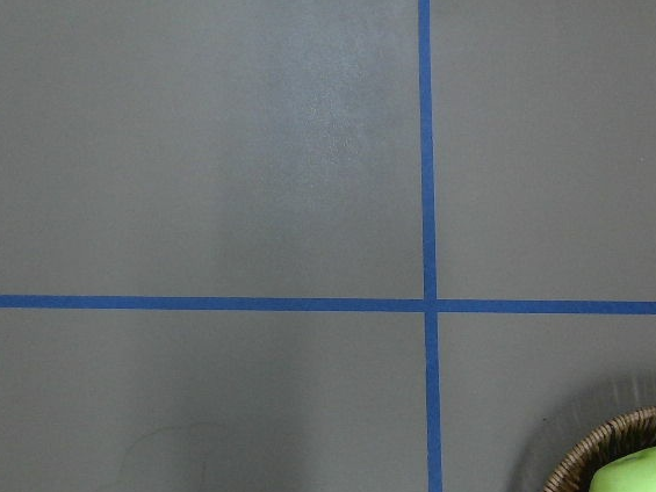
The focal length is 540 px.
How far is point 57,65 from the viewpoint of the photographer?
1.521 feet

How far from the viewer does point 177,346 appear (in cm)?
40.9

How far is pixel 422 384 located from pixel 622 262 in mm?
187

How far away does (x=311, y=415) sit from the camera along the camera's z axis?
0.398 m

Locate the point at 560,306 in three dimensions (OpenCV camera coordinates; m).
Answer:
(0.180, 0.047, 0.417)

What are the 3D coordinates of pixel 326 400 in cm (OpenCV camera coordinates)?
(-0.1, 11.7, 40.0)

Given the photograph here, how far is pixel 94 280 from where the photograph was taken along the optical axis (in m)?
0.421

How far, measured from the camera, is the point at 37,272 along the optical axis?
422 mm

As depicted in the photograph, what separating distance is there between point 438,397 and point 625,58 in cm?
33.1

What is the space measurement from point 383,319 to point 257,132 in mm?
187

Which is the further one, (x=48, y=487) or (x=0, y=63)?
(x=0, y=63)

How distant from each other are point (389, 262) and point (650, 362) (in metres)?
0.211

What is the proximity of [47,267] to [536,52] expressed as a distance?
446 millimetres

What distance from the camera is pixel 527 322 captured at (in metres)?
0.414

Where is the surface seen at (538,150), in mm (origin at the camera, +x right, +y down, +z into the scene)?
(173, -79, 446)

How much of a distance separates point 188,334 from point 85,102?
0.220 m

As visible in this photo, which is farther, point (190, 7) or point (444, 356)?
point (190, 7)

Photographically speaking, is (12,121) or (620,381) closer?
(620,381)

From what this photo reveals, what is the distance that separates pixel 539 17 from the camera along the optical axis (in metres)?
0.474

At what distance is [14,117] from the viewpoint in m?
0.452

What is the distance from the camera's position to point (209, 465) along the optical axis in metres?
0.389
